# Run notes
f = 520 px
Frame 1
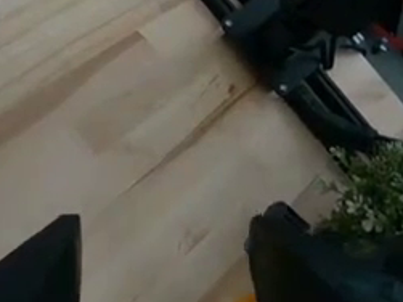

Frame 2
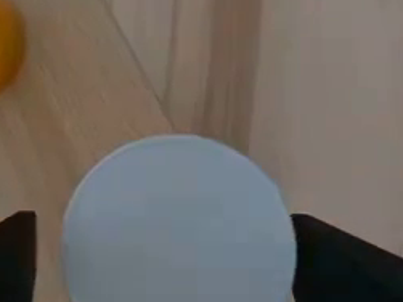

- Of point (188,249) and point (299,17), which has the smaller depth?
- Point (188,249).
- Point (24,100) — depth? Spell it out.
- One hundred sixty-three millimetres.
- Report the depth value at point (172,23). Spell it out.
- Three hundred ten millimetres.
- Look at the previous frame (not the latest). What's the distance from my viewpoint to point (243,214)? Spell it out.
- Six hundred five millimetres.
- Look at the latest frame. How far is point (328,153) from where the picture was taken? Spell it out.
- Three hundred fourteen millimetres.
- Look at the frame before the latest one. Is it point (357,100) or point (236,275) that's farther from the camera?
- Point (357,100).
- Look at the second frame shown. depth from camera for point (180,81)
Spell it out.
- Three hundred eleven millimetres.
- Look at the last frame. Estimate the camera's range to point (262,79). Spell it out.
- Three hundred twelve millimetres.
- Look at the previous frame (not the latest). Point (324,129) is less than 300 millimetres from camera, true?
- No.
